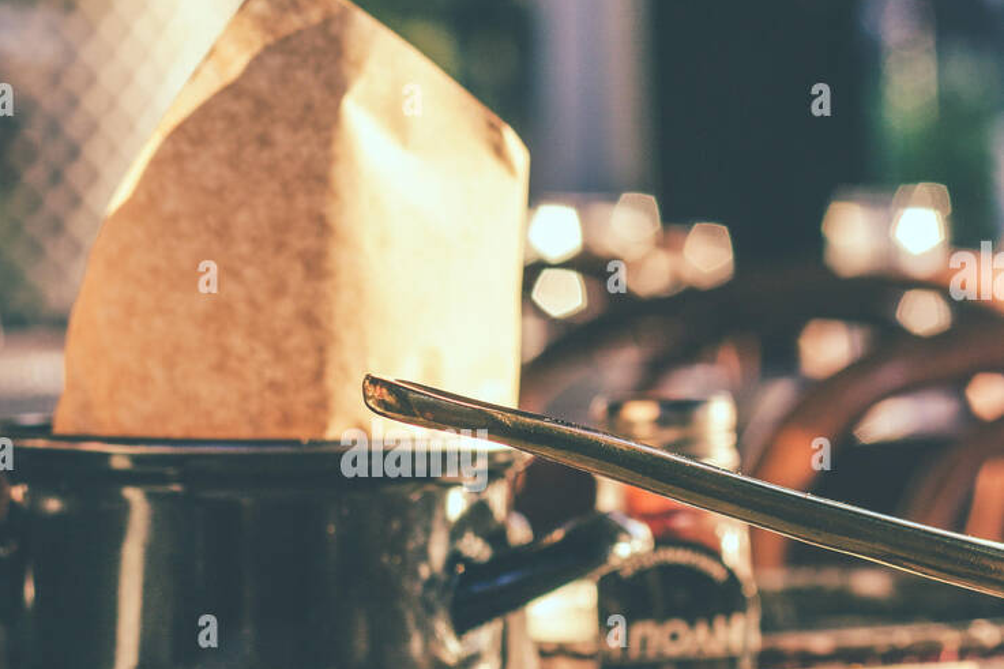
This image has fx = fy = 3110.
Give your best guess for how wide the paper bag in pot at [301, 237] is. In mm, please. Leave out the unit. 126
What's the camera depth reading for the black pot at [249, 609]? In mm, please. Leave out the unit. 846
